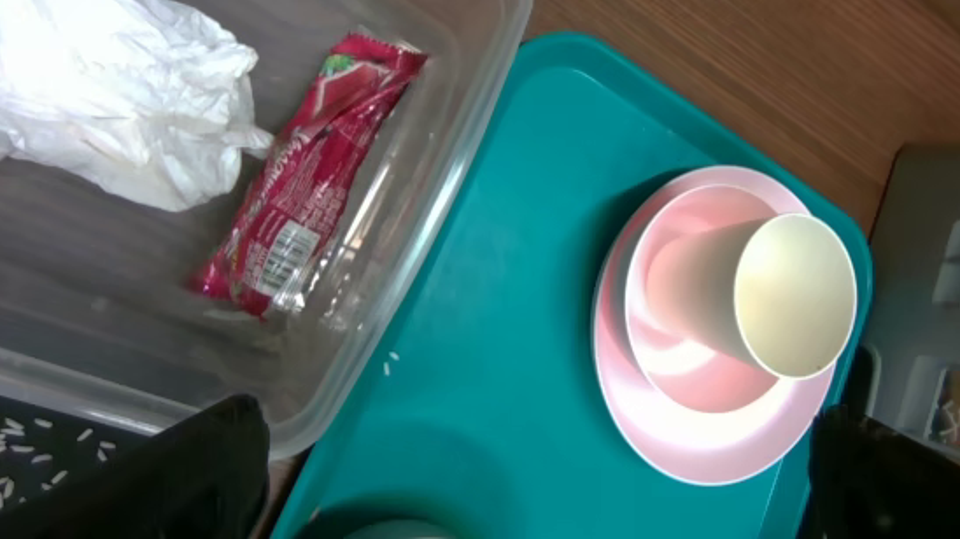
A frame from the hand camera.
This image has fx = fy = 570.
Measured in 3D, the distance from the red wrapper at (291, 209) to the white tissue at (116, 90) is 7.4 cm.
The picture puts the pink plate at (705, 448) at a depth of 34.2 cm.
The actual length of the red wrapper is close to 13.2 cm.
The red wrapper is roughly 3.6 cm across.
Between the red wrapper and the white tissue, the one that lies farther from the camera is the red wrapper.
